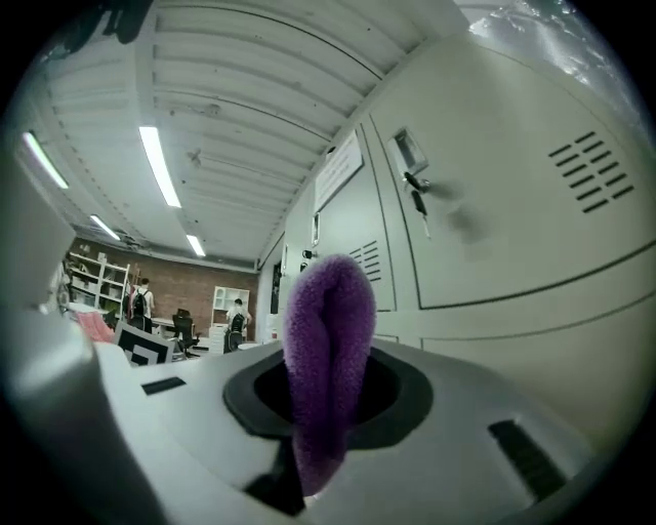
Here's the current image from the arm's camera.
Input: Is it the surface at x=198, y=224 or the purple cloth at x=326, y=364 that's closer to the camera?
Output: purple cloth at x=326, y=364
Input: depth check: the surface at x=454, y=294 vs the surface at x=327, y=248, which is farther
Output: surface at x=327, y=248
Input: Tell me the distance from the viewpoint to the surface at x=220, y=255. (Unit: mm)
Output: 4171
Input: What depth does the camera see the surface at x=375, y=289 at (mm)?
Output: 212
